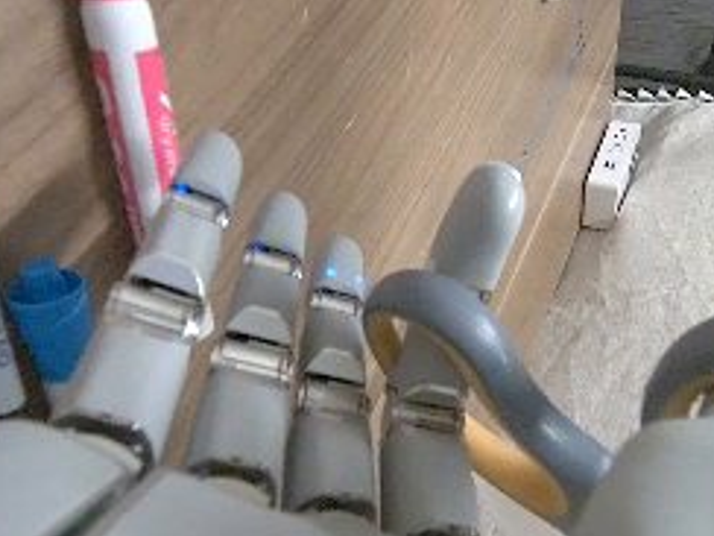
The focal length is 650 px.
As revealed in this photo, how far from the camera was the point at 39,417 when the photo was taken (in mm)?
189

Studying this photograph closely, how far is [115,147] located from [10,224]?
0.03 metres

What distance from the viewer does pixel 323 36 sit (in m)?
0.28

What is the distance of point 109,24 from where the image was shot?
0.18 meters

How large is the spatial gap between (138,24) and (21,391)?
93 mm

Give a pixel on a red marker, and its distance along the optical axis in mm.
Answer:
(106, 16), 181 mm

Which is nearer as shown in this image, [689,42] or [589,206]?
[589,206]

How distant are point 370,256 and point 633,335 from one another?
495 mm

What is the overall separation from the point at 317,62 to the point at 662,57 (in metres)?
2.06

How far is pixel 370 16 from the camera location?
1.030ft

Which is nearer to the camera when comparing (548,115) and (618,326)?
(548,115)

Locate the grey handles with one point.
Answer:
[475, 367]

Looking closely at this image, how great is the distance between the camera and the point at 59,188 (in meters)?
0.19

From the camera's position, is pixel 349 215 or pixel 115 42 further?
pixel 349 215

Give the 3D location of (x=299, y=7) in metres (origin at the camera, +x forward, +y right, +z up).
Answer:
(0.269, -0.019, 0.091)

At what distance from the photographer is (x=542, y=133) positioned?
62.1cm

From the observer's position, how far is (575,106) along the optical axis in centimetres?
71.5

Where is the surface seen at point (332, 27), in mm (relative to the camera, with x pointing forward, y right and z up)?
(291, -8, 91)

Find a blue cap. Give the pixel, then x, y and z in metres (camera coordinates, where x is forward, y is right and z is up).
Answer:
(42, 311), at (0.173, -0.076, -0.011)

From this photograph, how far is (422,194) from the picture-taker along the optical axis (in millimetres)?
398
